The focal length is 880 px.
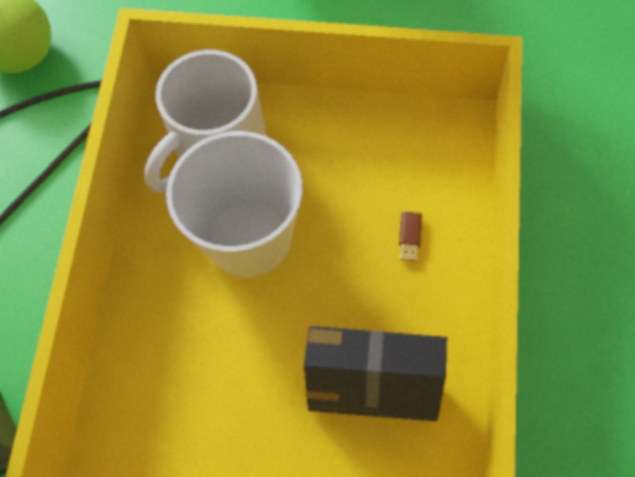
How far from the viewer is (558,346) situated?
62.4 centimetres

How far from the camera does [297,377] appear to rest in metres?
0.623

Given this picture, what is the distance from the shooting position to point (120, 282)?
25.99 inches

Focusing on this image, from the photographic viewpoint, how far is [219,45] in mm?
687

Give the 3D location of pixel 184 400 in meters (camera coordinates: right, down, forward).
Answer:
(-0.092, 0.113, 0.620)

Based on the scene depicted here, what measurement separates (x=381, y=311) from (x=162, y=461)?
184mm

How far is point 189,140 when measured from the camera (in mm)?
632

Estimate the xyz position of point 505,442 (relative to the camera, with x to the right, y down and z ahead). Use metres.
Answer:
(0.114, 0.123, 0.524)

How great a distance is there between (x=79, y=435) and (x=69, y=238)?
0.136 m

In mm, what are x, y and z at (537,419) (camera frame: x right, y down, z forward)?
(153, 126, 603)

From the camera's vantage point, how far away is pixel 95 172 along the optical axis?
622mm

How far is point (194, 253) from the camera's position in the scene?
66.7 cm

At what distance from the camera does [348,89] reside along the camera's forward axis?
720 mm

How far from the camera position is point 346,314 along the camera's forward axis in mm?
640
